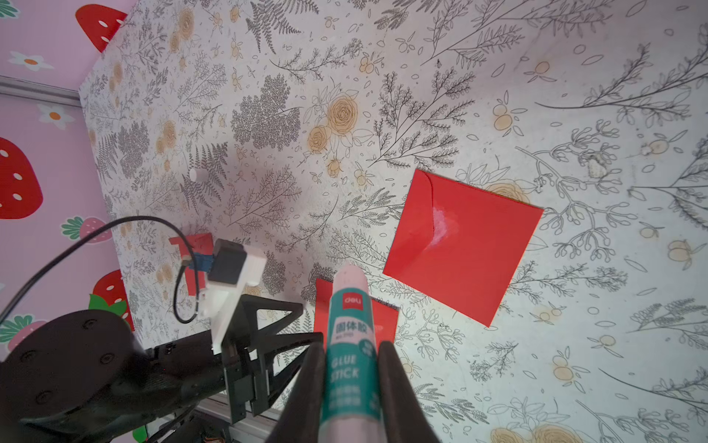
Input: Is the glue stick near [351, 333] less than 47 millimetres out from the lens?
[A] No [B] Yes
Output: A
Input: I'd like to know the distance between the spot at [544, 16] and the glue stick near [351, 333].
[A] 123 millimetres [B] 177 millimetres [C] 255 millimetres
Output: C
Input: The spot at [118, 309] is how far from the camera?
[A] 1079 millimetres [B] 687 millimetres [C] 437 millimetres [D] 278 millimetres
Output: B
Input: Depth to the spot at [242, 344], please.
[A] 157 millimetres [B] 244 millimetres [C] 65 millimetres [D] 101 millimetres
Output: B
